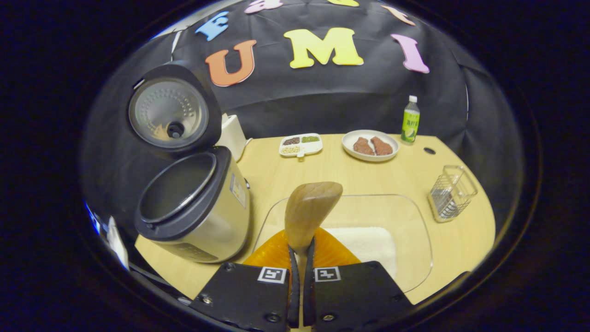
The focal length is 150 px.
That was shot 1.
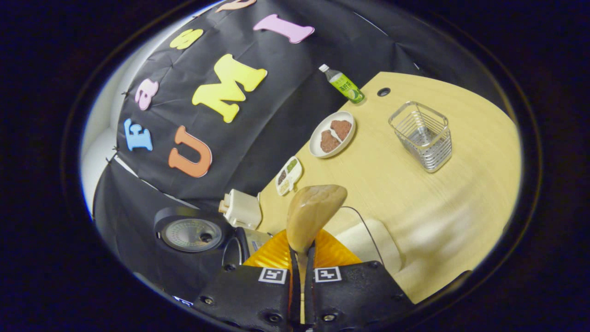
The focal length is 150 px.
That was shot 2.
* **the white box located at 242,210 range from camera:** 560 mm
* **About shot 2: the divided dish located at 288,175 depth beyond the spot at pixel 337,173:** 200 mm
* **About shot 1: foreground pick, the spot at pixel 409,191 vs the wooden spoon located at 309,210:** the wooden spoon located at 309,210
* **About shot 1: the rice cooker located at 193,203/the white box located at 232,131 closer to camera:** the rice cooker
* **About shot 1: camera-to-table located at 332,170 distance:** 413 mm
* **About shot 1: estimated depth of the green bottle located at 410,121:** 402 mm
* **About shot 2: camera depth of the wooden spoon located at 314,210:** 83 mm
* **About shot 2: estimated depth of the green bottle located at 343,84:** 410 mm
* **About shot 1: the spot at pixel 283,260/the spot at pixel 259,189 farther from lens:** the spot at pixel 259,189
